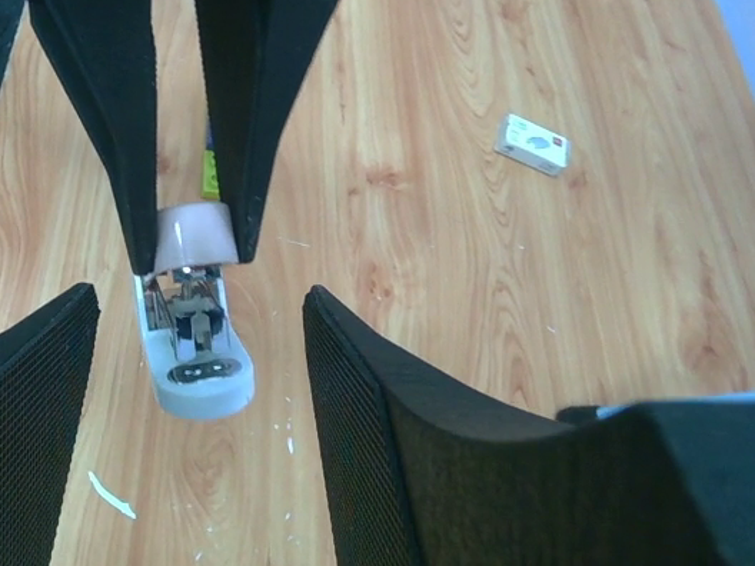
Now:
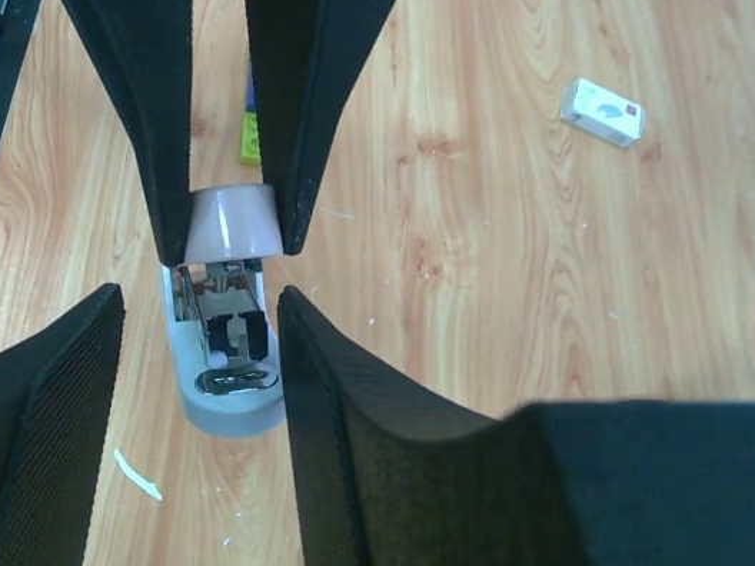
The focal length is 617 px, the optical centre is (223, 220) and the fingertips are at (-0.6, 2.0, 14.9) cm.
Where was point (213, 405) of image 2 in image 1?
[183, 391]
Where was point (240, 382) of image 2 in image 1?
[207, 372]
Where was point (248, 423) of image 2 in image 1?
[216, 405]
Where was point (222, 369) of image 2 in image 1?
[191, 363]
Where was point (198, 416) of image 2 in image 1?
[169, 402]
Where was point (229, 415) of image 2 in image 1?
[198, 399]
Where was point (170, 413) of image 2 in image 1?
[142, 435]
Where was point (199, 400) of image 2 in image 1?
[170, 389]
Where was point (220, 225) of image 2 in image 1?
[184, 235]
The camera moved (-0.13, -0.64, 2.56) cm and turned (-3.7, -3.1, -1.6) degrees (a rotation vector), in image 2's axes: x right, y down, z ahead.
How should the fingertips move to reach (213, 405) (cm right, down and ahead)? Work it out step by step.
In image 1: (183, 391)
Lens distortion: small
Corrected for the turn = (183, 391) rotated by (3.7, 3.1, 1.6) degrees = (213, 348)
Disparity in y = 348 - 405 = -57 px
Pixels from centre = 348 - 220 = 128 px
Depth = (focal length · move down - pixels from centre · move ahead) / disparity = (617 · (-0.64) - 128 · 2.56) / (-57) = (-394.88 - 327.68) / (-57) = -722.56 / (-57) = 12.7 cm
Right of the camera = (x - centre x) · depth / focal length = (213 - 223) · 12.7 / 617 = -0.2 cm
Down from the camera = (y - centre y) · depth / focal length = (405 - 220) · 12.7 / 617 = 3.8 cm
Offset = (right, down, depth) - fingertips = (-0.2, 3.8, 12.7) - (-0.6, 2.0, 14.9) = (0.4, 1.8, -2.2) cm
If I closed now, would that point be between the fingertips? maybe
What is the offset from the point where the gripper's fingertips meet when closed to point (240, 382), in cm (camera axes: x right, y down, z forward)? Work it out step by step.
In image 1: (207, 372)
Lens distortion: small
Corrected for the turn = (207, 372) rotated by (3.7, 3.1, 1.6) degrees = (237, 330)
Disparity in y = 330 - 382 = -52 px
Pixels from centre = 330 - 220 = 110 px
Depth = (focal length · move down - pixels from centre · move ahead) / disparity = (617 · (-0.64) - 110 · 2.56) / (-52) = (-394.88 - 281.6) / (-52) = -676.48 / (-52) = 13.0 cm
Right of the camera = (x - centre x) · depth / focal length = (240 - 223) · 13.0 / 617 = 0.4 cm
Down from the camera = (y - centre y) · depth / focal length = (382 - 220) · 13.0 / 617 = 3.4 cm
Offset = (right, down, depth) - fingertips = (0.4, 3.4, 13.0) - (-0.6, 2.0, 14.9) = (1.0, 1.4, -1.9) cm
If I closed now, would that point be between the fingertips? yes
